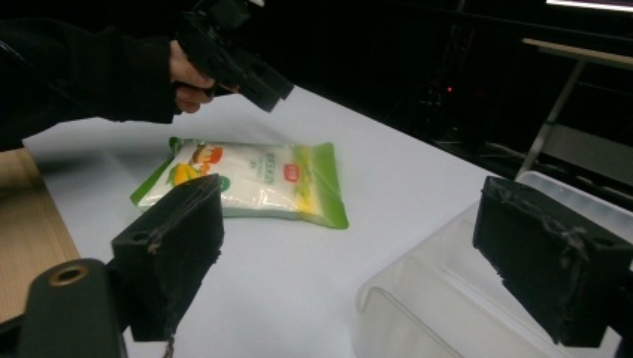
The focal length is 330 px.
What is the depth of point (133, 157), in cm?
43.2
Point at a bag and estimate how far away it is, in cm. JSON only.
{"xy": [256, 179], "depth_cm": 36.6}
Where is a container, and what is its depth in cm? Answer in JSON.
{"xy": [450, 299], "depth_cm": 22.5}
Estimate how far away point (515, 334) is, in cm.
19.3
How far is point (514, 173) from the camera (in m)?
1.844
